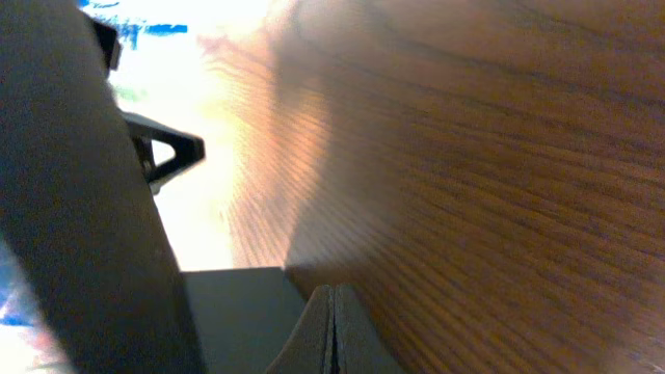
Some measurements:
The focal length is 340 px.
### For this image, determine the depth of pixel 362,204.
19.5 centimetres

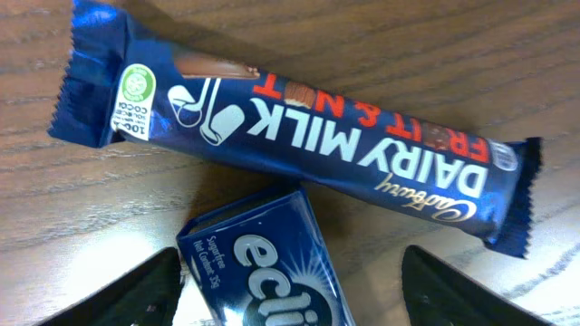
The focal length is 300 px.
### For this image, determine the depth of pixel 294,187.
8.7 centimetres

